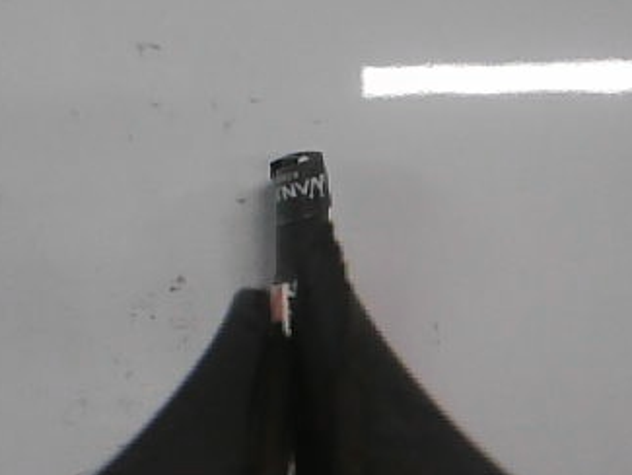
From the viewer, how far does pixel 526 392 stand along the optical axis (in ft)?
1.26

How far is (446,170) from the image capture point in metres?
0.37

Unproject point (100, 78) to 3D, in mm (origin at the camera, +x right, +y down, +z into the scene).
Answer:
(-83, -61, 361)

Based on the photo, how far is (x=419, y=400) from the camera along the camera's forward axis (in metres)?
0.10

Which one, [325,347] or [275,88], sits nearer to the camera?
[325,347]

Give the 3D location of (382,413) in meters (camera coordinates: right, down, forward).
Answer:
(0.006, 0.016, 0.092)

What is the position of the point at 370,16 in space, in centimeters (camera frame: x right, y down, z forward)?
(2.1, -8.5, 36.0)

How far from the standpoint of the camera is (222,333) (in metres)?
0.11

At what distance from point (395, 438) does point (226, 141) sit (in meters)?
0.29

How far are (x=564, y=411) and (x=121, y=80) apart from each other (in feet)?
0.71

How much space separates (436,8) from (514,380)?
5.82 inches

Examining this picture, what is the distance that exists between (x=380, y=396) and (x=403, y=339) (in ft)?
0.94

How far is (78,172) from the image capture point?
1.201ft

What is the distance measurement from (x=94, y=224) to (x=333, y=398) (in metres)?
0.28

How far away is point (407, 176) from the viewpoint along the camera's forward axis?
369 mm

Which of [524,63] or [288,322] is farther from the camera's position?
[524,63]

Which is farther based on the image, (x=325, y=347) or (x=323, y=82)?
(x=323, y=82)

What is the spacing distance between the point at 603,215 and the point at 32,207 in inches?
8.71

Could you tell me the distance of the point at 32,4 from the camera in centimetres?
35.7

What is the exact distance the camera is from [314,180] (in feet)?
1.20

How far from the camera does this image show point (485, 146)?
0.37m
